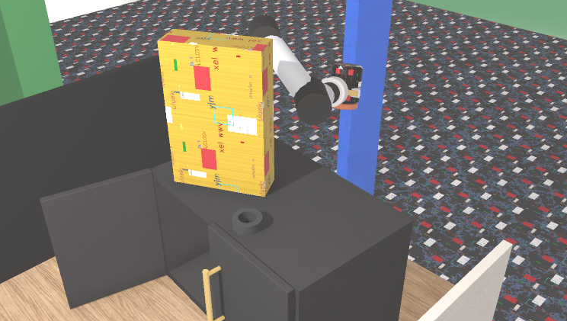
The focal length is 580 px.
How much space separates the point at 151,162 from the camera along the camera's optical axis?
1.781m

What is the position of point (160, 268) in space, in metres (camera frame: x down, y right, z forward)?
(0.241, -0.276, 1.303)

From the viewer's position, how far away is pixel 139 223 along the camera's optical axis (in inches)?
47.94

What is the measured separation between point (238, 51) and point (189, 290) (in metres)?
0.569

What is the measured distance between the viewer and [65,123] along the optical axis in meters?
1.520

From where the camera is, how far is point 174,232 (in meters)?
1.273

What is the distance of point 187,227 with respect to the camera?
1.291m

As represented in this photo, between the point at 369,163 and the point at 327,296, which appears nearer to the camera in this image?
the point at 327,296

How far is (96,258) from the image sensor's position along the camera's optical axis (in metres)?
1.205

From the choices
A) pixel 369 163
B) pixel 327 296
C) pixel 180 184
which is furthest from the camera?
pixel 369 163

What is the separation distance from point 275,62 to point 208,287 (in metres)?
0.552

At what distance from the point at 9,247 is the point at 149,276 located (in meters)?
0.493

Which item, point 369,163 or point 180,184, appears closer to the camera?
point 180,184

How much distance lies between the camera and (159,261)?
1293 mm

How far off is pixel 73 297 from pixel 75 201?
0.238 meters

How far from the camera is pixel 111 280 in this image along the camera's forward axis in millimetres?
1251

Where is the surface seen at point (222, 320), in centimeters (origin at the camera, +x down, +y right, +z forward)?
(30.9, -11.7, 112.3)

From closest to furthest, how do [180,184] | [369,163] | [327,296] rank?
1. [327,296]
2. [180,184]
3. [369,163]

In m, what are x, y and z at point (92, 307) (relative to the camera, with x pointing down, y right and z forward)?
(0.315, -0.409, 1.241)

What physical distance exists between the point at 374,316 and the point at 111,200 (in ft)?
1.833

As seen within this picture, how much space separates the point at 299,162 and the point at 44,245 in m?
0.848

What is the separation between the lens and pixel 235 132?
103.8 centimetres
